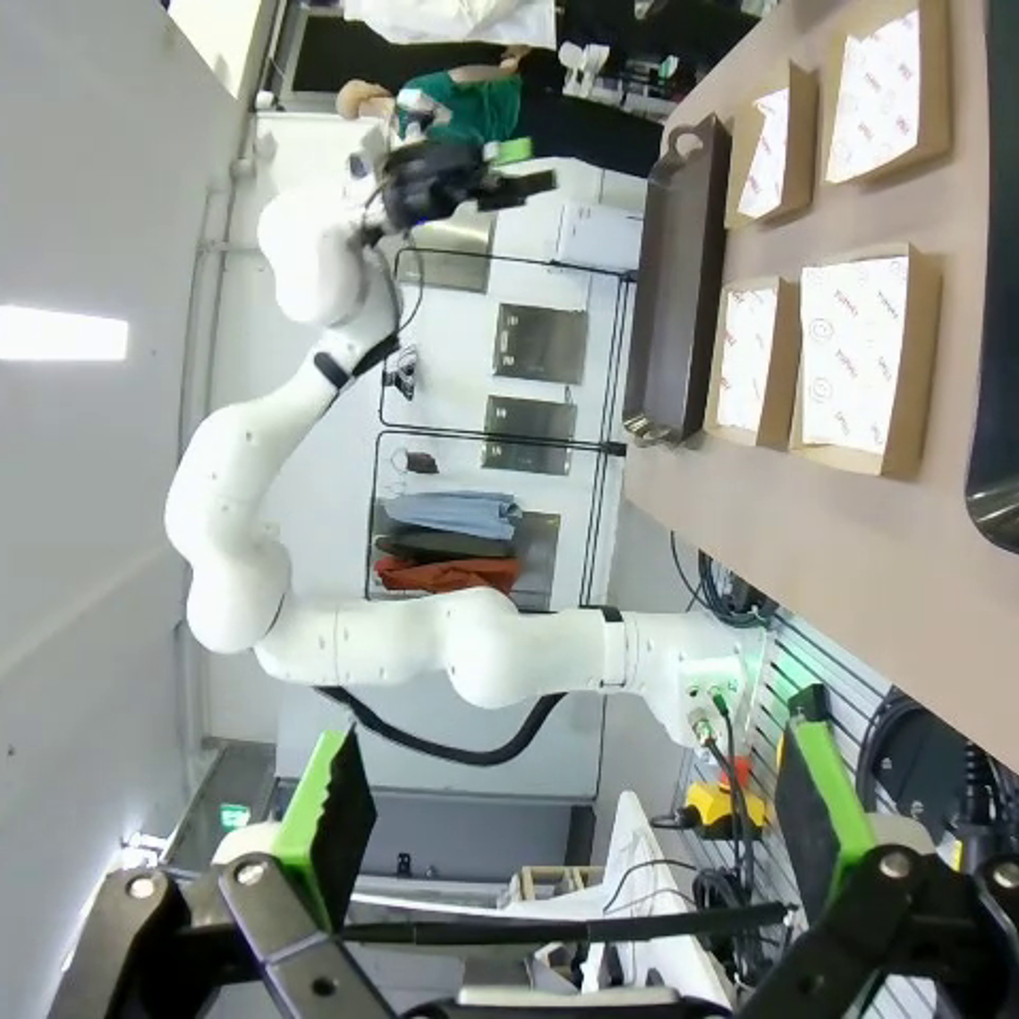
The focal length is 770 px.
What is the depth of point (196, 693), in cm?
406.8
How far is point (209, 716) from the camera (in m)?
4.150
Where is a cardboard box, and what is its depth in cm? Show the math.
Pixel: (752, 391)
Opposite edges: (745, 445), (766, 278)
Apparent size = √((766 − 745)² + (445 − 278)²) = 168 px
Physical size ≈ 15.0 cm
Depth = focal length × physical size / apparent size = 770 × 15.0 / 168 = 68.8 cm
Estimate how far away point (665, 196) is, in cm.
101.3
